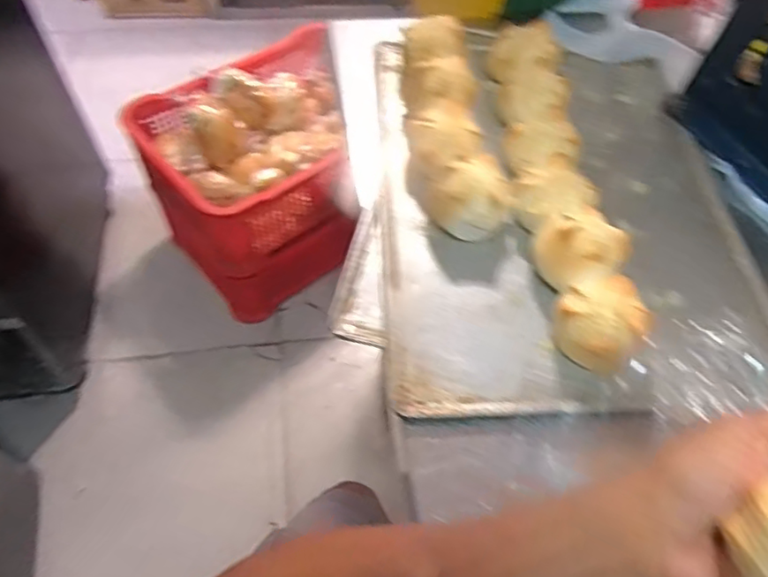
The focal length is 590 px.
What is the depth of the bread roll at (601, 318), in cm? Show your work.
Edge pixels: (601, 276), (601, 374)
Real span ≈ 7.6 cm
Span in the image = 374 - 276 = 98 px
Distance = focal length * real span / span in the image = 590 * 7.6 / 98 = 45.8 cm
